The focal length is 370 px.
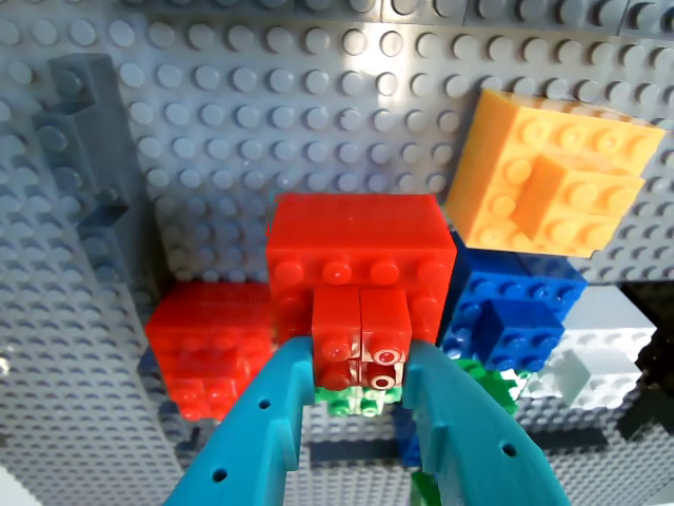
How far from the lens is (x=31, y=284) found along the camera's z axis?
0.104 meters

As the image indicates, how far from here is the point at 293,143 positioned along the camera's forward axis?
84 millimetres

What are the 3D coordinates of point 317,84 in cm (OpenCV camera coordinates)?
(-0.5, -3.4, 7.7)

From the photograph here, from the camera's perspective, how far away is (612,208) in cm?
6.6

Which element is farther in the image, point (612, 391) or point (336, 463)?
point (336, 463)

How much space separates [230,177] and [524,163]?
2.49 inches

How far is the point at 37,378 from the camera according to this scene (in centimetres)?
12.6

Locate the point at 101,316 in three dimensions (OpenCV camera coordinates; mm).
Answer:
(-73, 21, 112)

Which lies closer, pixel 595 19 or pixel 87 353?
pixel 595 19

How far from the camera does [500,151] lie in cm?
6.9

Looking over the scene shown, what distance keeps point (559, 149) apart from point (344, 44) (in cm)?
4.6

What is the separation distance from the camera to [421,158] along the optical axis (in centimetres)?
8.8

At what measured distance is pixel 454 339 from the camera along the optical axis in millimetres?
98

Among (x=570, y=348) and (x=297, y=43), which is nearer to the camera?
(x=297, y=43)

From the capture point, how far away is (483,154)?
7.6cm

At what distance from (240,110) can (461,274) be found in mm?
64

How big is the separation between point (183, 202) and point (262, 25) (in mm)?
44
